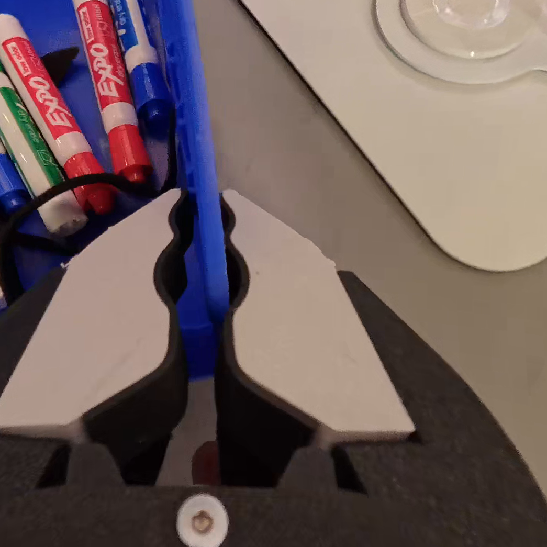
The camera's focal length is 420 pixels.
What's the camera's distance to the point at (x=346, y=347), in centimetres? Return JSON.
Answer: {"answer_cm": 8.1}
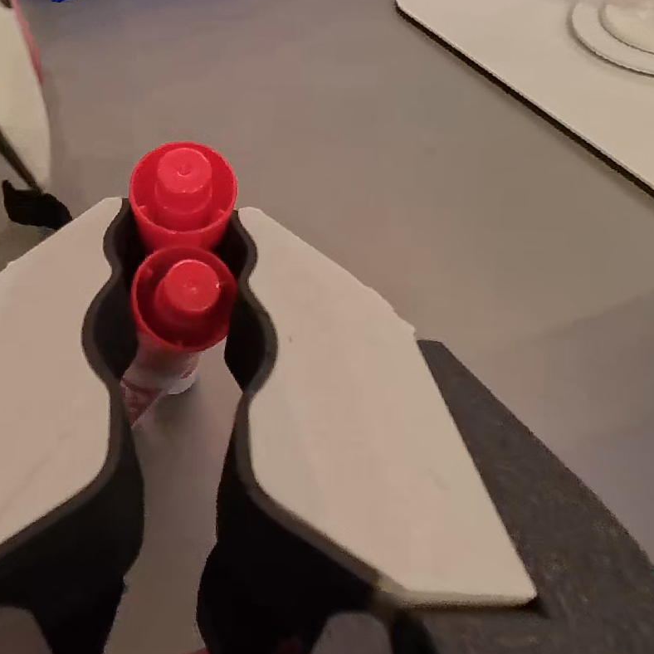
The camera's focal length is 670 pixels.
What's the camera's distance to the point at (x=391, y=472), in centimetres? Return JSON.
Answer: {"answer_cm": 7.9}
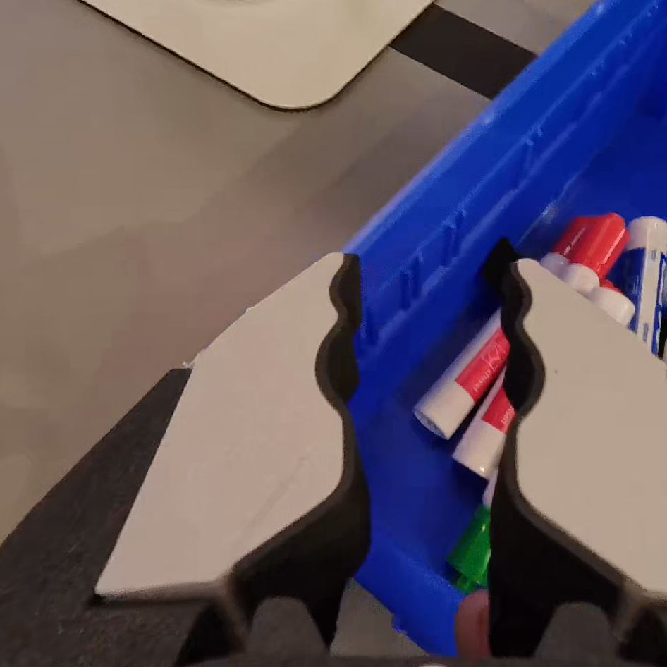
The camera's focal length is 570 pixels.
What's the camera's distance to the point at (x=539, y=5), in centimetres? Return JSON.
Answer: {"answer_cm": 32.8}
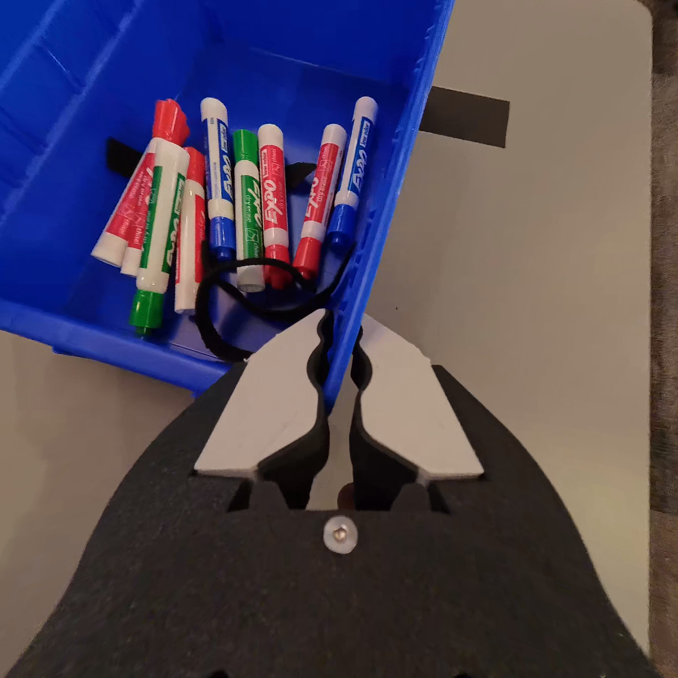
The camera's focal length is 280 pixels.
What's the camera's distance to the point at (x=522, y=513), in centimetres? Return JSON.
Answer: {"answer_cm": 5.6}
